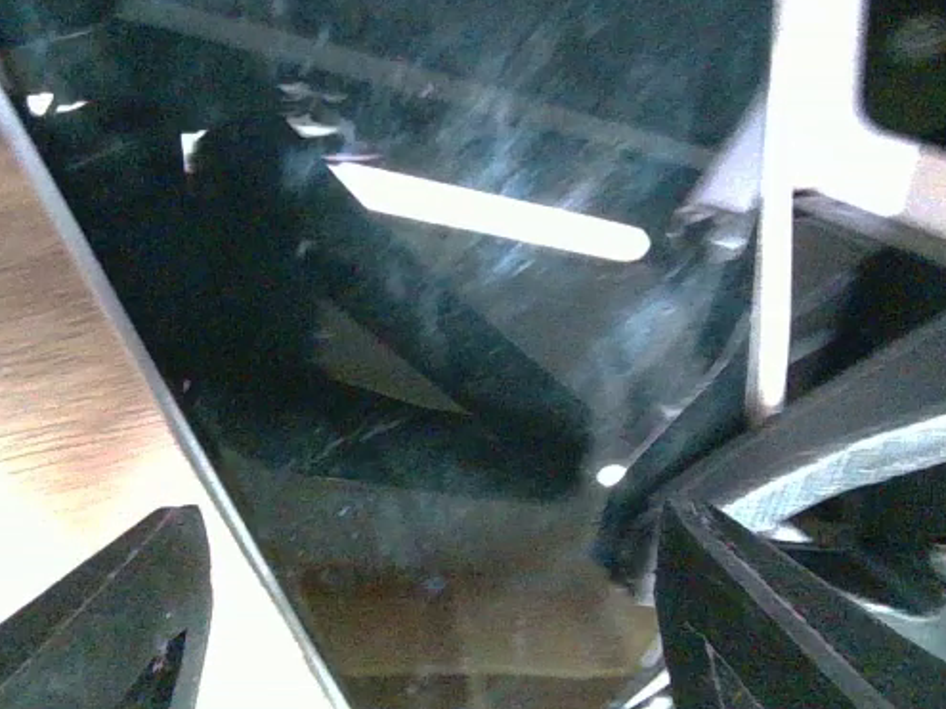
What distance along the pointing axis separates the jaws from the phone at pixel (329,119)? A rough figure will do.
9 cm
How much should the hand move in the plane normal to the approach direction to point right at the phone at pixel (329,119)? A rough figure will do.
left: 2 cm, up: 3 cm
